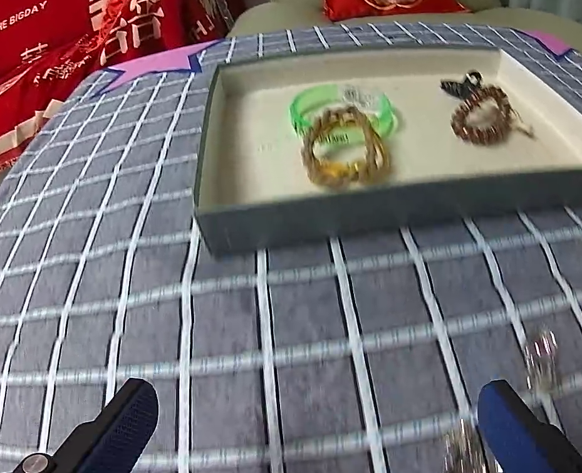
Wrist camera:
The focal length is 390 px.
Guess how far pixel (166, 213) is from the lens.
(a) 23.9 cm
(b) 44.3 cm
a

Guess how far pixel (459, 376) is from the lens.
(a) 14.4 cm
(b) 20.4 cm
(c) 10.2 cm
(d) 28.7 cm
a

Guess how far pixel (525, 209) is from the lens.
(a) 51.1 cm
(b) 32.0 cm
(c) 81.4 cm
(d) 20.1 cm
d

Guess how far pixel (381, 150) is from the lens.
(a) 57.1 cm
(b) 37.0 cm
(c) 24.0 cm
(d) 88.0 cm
c

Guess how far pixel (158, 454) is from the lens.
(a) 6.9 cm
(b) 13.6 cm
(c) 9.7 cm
b

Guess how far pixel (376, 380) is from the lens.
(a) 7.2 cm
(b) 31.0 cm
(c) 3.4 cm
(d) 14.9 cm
d

